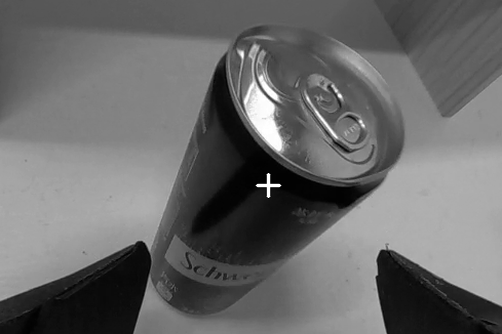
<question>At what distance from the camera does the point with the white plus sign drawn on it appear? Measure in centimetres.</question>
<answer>Around 10.0 cm</answer>
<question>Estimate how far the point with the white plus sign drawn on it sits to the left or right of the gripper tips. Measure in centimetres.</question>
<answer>0.4 cm right</answer>
